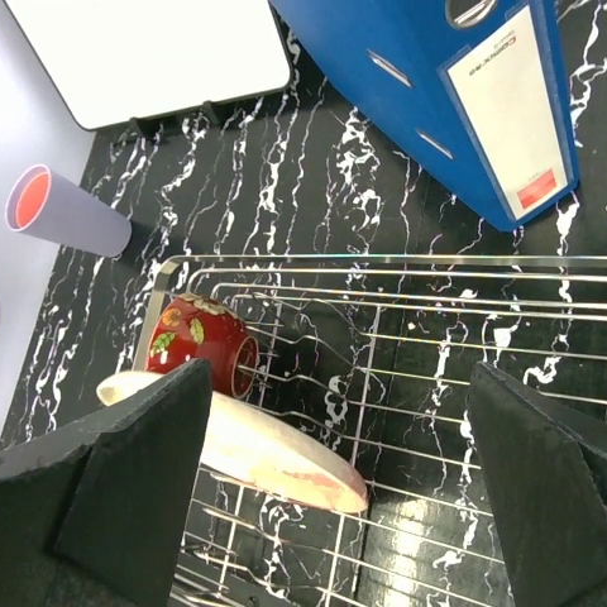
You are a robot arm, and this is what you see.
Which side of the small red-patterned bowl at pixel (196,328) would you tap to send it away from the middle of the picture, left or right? Right
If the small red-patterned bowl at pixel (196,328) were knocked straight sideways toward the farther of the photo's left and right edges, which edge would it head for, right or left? Right
